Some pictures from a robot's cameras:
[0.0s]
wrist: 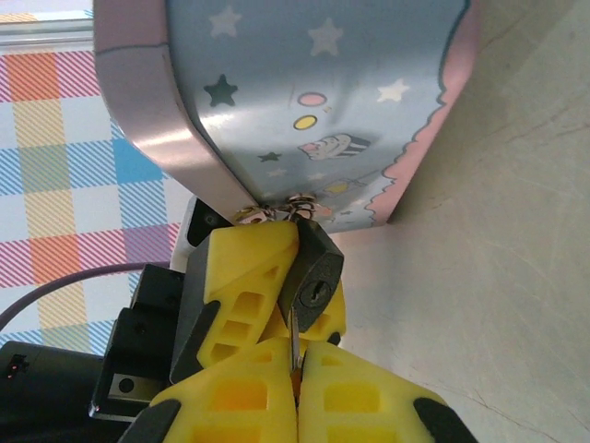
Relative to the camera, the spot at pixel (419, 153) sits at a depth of 10.9 centimeters.
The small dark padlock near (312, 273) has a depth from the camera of 11.8 centimeters.
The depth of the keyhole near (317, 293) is 12.2 centimeters.
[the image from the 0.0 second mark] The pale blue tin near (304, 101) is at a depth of 7.6 centimeters.
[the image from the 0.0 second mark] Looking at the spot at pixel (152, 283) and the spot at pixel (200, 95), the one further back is the spot at pixel (152, 283).
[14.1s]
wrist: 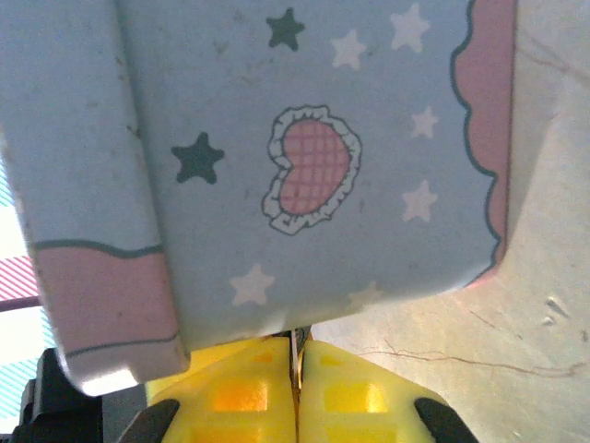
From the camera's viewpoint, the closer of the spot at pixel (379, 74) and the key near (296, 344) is the spot at pixel (379, 74).
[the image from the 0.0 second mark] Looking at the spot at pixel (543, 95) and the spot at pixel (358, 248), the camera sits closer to the spot at pixel (543, 95).
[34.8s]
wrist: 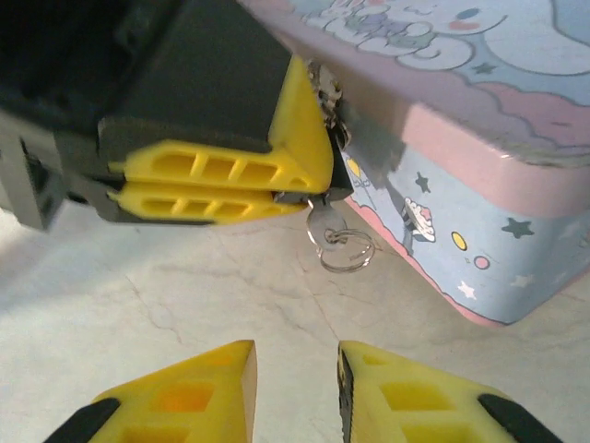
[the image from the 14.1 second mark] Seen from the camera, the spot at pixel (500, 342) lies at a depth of 7.2 centimeters.
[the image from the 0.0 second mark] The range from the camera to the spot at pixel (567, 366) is 9.8 centimeters.
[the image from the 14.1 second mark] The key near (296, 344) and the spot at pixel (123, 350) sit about 4.1 centimeters from each other.
